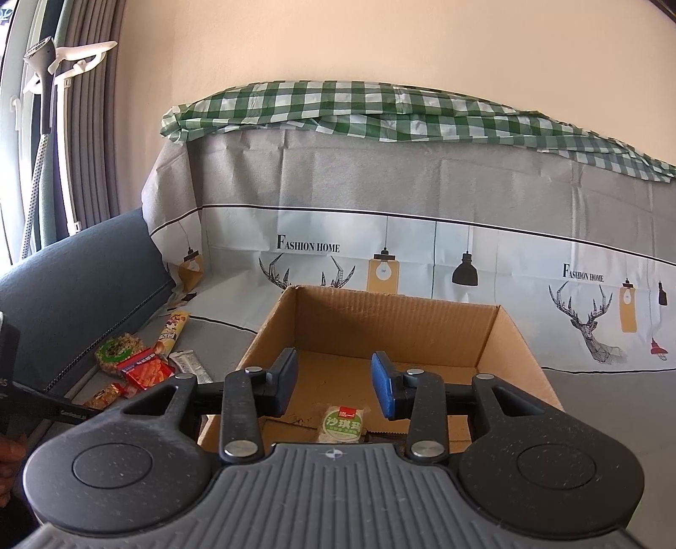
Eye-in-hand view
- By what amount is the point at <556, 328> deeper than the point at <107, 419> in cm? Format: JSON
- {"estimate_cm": 48.0}
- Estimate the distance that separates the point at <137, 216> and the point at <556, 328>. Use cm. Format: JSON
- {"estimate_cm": 91.2}
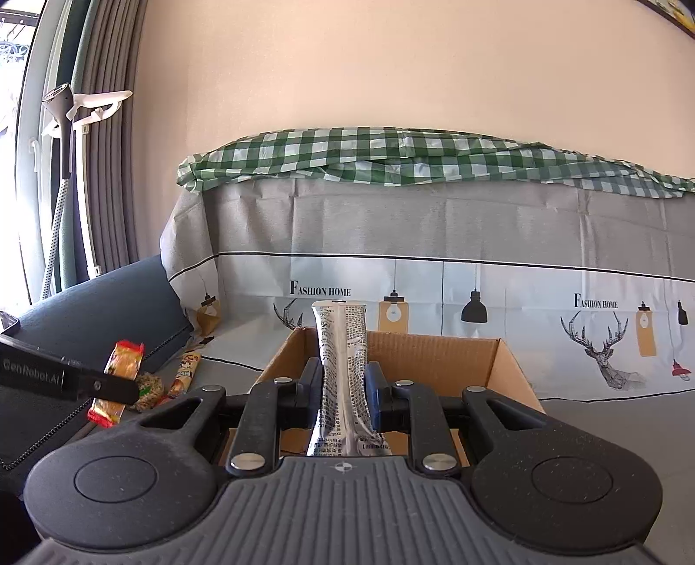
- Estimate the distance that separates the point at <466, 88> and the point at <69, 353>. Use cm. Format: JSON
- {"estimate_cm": 101.7}
